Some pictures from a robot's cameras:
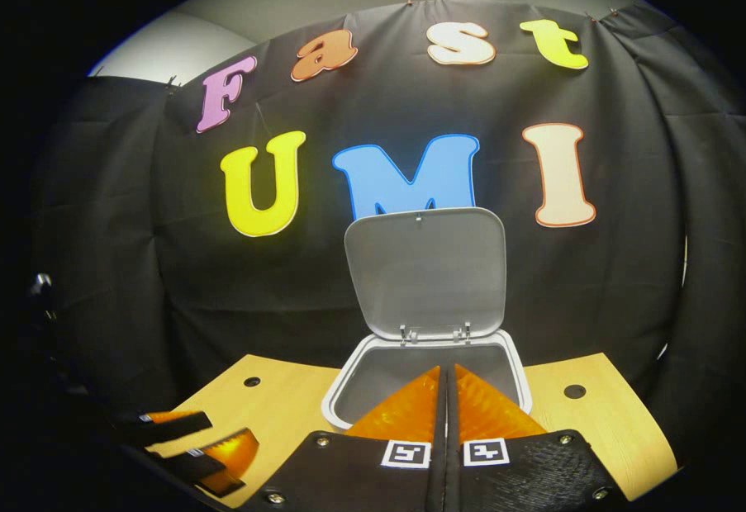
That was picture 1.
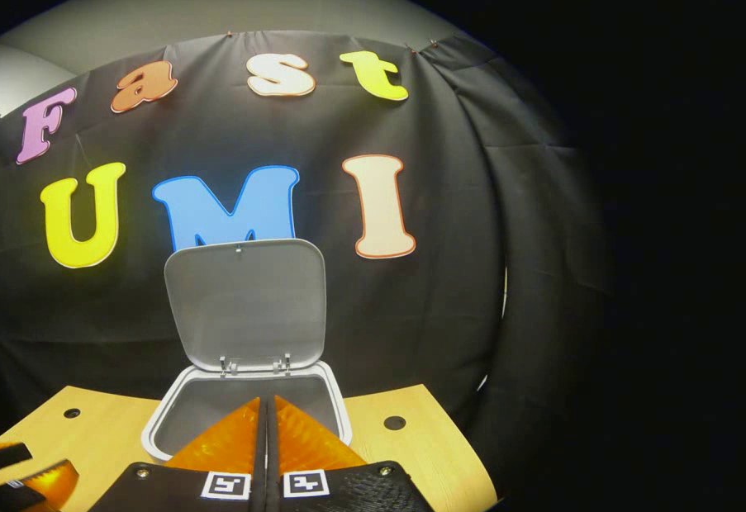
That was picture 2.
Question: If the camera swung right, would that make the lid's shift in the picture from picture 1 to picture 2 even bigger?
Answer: yes

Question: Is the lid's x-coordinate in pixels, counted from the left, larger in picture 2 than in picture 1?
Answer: no

